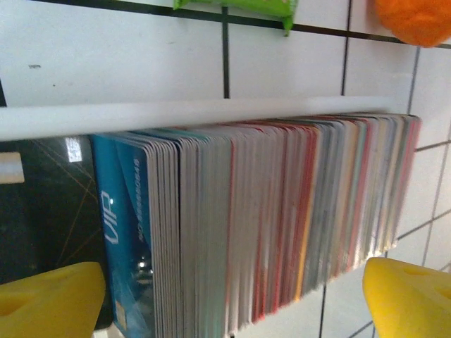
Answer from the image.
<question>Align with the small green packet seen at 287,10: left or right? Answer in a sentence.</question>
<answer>I'd say right.</answer>
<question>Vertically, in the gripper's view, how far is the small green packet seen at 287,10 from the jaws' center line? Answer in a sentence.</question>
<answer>You need 8.3 centimetres up.</answer>
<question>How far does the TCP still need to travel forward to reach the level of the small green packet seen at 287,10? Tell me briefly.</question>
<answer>9.4 centimetres.</answer>
